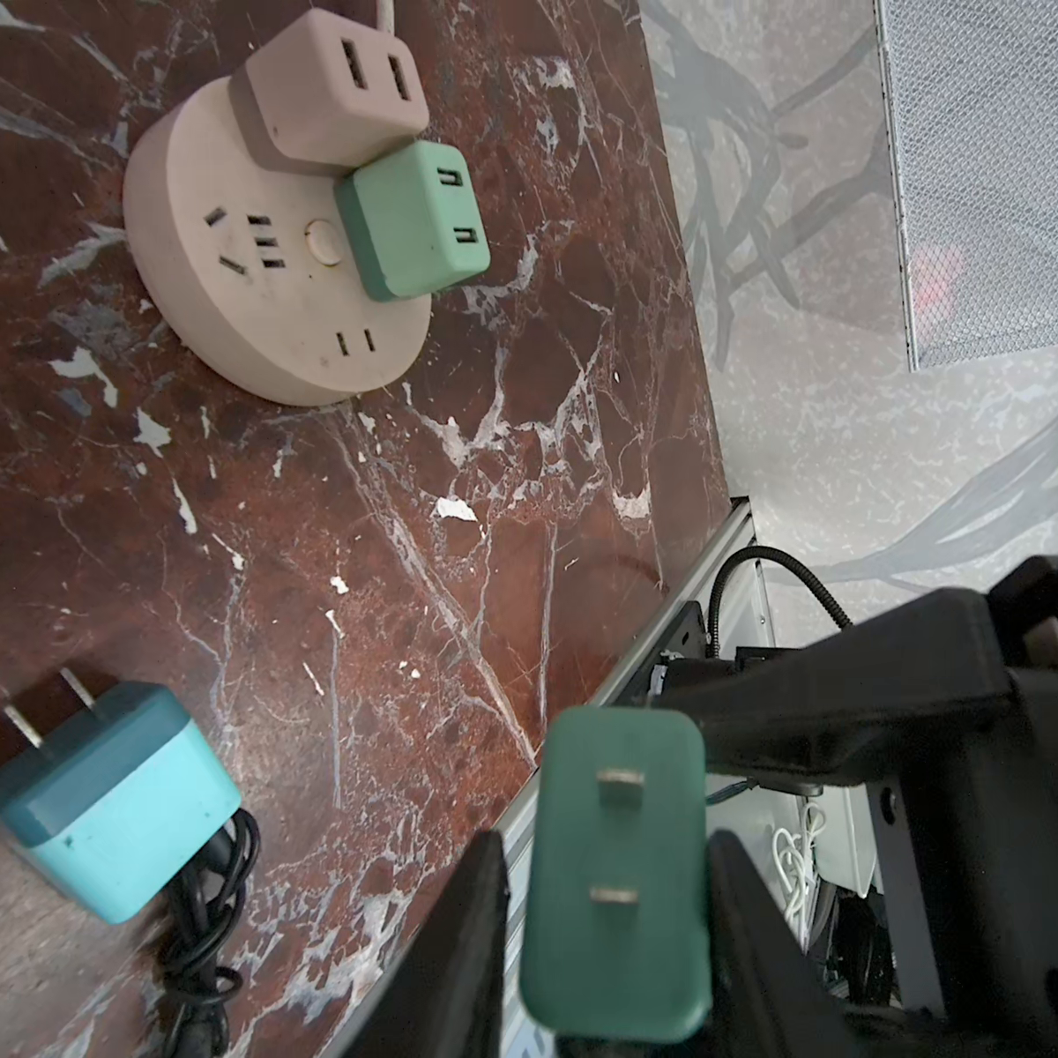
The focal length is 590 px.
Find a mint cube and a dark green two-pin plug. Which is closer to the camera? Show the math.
Mint cube: pixel (414, 219), depth: about 20.7 cm
Dark green two-pin plug: pixel (620, 880), depth: about 8.6 cm
Comparison: 8.6 < 20.7
Answer: dark green two-pin plug
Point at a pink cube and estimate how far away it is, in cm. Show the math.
Position in the image: (331, 82)
Endpoints: (261, 122), (409, 53)
Apparent size = sqrt((409 - 261)^2 + (122 - 53)^2) = 163 px
True size: about 5.1 cm
Depth = focal length * true size / apparent size = 590 * 5.1 / 163 = 18.5 cm
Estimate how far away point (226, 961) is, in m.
0.202
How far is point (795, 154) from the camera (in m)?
0.578
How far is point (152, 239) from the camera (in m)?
0.181
